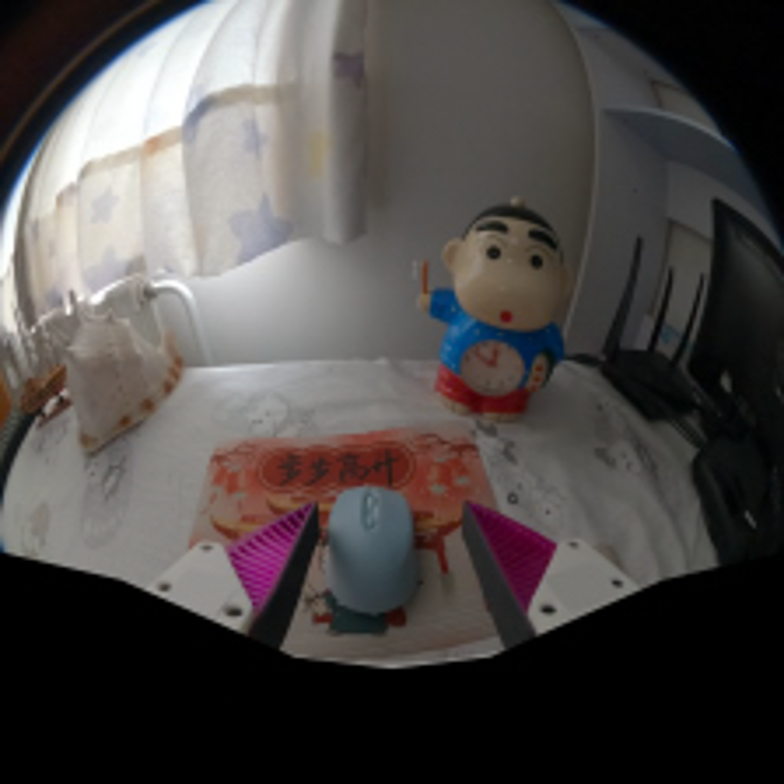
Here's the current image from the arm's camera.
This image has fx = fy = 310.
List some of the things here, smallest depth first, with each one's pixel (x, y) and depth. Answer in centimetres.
- light blue computer mouse: [372, 551], 17.0 cm
- cartoon boy figurine: [502, 341], 26.5 cm

